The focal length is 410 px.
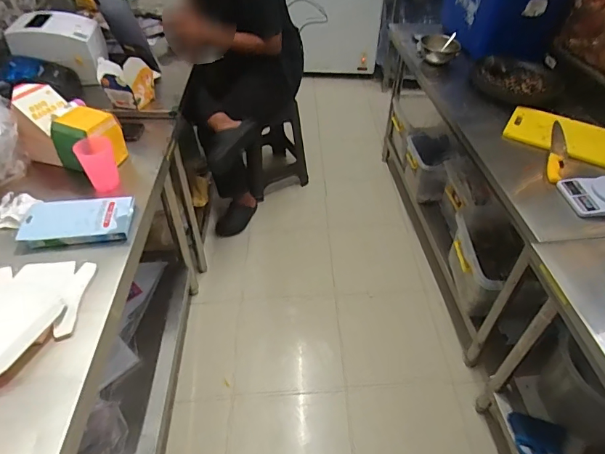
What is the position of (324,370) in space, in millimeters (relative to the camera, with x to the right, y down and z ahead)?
(86, 531, 1534)

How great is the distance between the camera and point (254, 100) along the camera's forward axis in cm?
176.5

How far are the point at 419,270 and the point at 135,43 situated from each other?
1.428m

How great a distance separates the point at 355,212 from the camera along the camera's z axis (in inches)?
82.56

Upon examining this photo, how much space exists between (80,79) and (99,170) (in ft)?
1.650

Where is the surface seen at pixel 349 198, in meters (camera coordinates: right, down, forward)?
(0.257, -0.152, 2.153)

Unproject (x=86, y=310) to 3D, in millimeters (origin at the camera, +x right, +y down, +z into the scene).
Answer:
(-390, 151, 794)

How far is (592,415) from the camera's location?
42.20 inches

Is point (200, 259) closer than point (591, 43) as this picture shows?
No

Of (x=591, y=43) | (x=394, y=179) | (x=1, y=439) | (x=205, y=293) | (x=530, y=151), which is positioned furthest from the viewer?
(x=394, y=179)

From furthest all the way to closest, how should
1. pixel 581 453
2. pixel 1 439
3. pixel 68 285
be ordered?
1. pixel 581 453
2. pixel 68 285
3. pixel 1 439

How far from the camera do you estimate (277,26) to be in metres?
1.545

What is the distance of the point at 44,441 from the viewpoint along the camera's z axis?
0.632 m

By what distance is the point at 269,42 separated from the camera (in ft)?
5.253

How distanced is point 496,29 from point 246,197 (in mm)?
1288

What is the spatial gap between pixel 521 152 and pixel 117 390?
140.3 cm

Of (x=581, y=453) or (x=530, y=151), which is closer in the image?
(x=581, y=453)

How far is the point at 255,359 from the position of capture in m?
1.604

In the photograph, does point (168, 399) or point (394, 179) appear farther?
point (394, 179)

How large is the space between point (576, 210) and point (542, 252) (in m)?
0.221

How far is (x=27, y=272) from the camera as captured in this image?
2.810 feet

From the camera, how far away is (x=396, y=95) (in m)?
2.044

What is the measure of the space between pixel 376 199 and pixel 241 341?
102.0 centimetres
